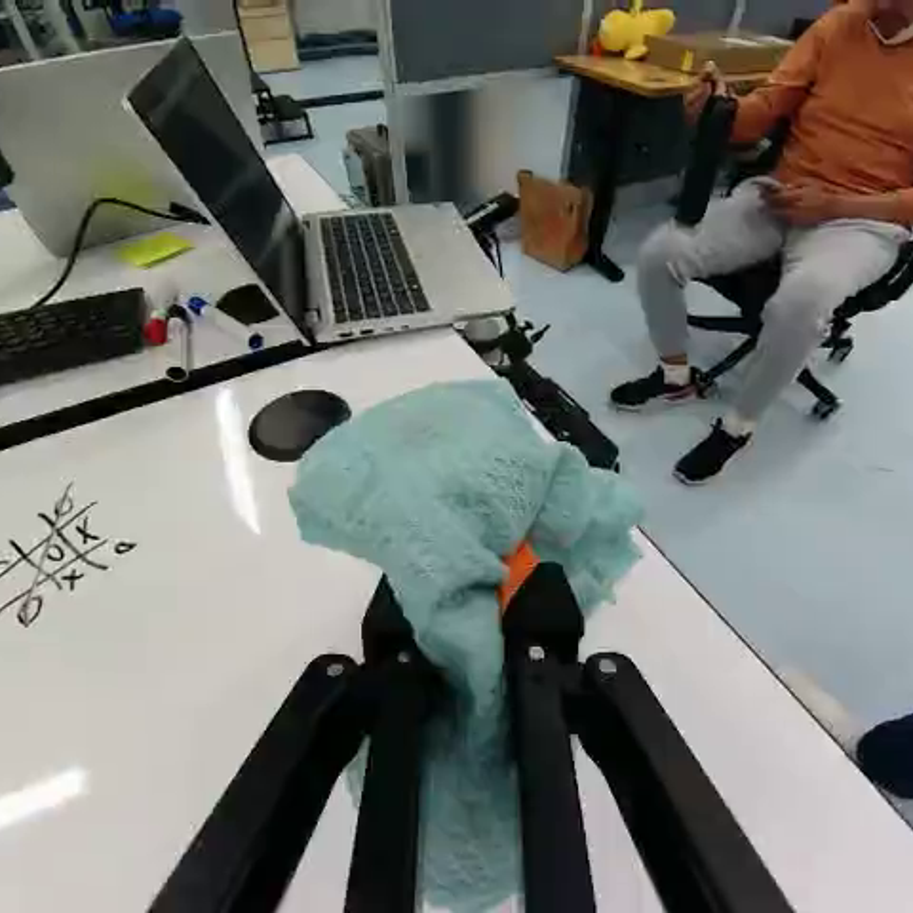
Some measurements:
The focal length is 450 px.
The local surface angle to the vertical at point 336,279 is 89°.
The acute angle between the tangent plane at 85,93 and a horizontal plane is 71°.
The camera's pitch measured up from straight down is 42°.
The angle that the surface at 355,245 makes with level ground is 1°.
